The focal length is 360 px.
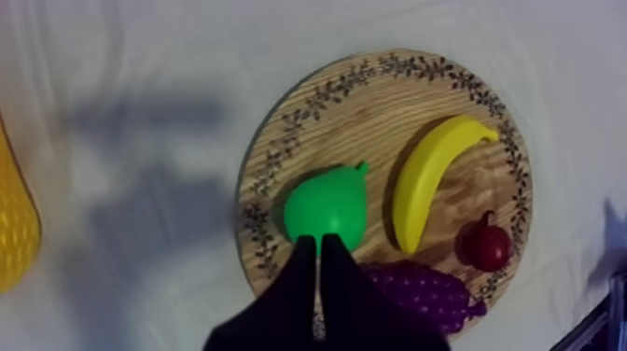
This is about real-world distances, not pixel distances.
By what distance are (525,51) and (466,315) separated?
1.054 feet

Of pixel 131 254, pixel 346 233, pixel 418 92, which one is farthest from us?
pixel 418 92

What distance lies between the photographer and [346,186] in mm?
288

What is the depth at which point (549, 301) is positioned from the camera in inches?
15.73

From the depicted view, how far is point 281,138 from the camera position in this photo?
0.320 m

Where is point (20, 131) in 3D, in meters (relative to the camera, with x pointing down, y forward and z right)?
(-0.049, 0.283, -0.305)

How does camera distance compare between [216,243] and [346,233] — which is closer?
[346,233]

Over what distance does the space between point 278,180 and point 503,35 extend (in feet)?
1.045

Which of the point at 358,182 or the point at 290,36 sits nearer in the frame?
the point at 358,182

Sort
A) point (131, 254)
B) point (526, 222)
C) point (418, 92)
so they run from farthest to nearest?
point (526, 222)
point (418, 92)
point (131, 254)

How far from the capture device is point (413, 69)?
0.339 meters

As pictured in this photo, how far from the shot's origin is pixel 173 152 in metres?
0.315

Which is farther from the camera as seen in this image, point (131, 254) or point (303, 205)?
point (131, 254)

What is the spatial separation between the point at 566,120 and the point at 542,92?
0.058 m

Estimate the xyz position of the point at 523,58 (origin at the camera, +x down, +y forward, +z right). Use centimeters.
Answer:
(-14.9, 37.5, 26.2)

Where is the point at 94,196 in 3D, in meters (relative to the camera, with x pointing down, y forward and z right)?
(0.017, 0.303, -0.211)

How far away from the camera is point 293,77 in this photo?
33.0 cm

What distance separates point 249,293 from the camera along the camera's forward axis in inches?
13.13

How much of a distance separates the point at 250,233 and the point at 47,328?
0.883 feet

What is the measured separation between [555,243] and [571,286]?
8.8 cm

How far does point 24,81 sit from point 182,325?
0.306 metres

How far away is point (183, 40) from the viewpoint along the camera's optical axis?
0.309 m

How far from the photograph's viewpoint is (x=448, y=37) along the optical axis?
0.356 metres
